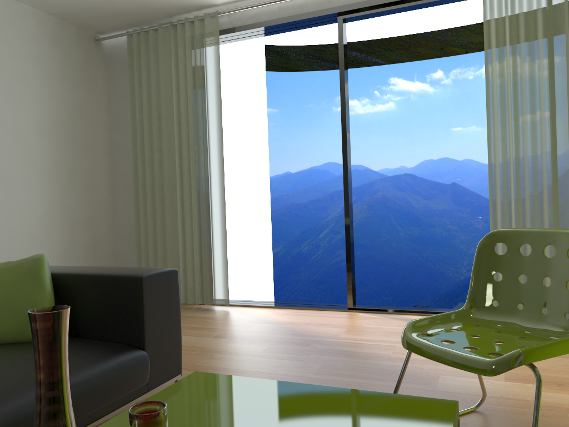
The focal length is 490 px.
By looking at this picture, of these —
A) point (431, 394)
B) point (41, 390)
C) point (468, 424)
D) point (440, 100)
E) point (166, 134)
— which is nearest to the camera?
point (41, 390)

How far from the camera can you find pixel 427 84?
9.70 m

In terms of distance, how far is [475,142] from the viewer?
938 centimetres

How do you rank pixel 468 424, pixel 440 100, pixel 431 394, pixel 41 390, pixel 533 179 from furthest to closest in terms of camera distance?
pixel 440 100 > pixel 533 179 > pixel 431 394 > pixel 468 424 > pixel 41 390

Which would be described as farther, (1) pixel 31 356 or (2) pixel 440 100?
(2) pixel 440 100

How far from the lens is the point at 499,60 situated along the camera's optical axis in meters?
3.42

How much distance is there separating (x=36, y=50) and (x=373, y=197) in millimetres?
7149

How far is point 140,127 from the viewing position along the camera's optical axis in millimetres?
4648

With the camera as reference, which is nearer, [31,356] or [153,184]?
[31,356]

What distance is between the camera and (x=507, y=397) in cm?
215

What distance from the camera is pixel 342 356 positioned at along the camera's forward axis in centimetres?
284

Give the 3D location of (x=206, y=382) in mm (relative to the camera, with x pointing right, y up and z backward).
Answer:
(-234, -510, -1489)

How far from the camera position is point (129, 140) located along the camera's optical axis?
191 inches

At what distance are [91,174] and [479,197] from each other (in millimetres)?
7250

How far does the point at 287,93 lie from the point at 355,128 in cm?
158

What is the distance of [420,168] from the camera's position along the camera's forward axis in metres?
9.78

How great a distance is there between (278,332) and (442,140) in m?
7.28

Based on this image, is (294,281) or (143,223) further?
(294,281)

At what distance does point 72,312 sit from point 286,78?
8758mm

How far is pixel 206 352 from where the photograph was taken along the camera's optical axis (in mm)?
3004

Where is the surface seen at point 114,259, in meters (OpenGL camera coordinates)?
(-1.71, -0.46, -4.97)

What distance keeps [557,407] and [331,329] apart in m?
1.64

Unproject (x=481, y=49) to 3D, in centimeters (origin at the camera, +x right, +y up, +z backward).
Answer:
(371, 308, -929)
